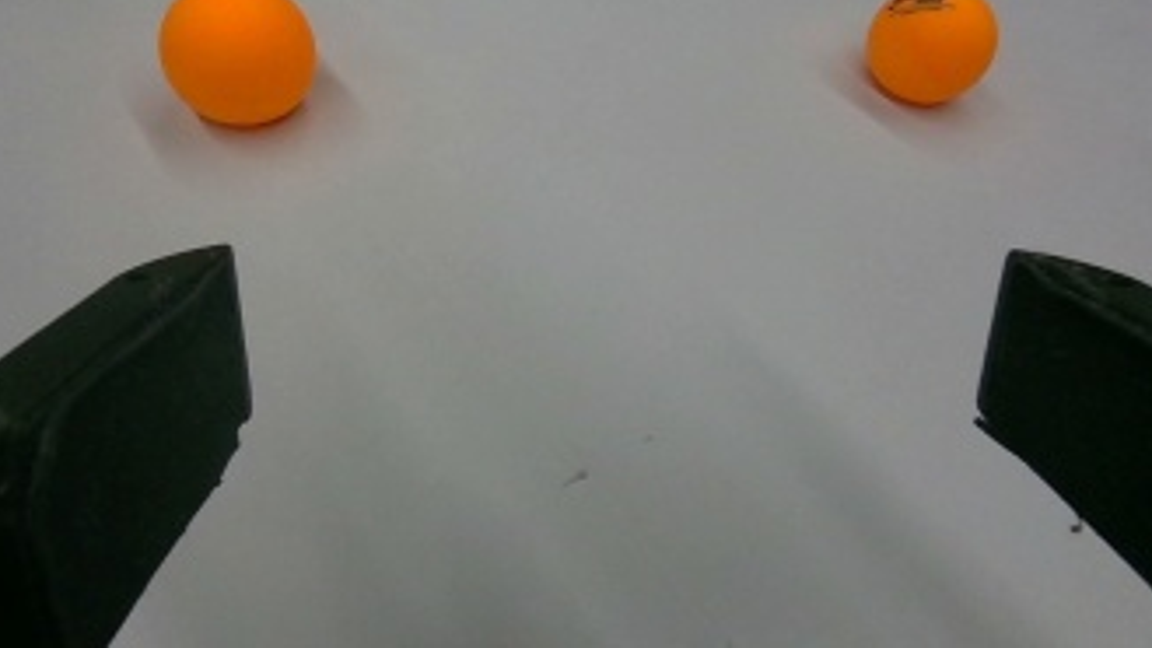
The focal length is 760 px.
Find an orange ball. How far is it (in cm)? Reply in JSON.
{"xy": [236, 47], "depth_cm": 19.4}
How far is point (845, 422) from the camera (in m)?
0.18
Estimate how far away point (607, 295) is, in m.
0.19
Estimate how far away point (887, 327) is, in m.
0.20
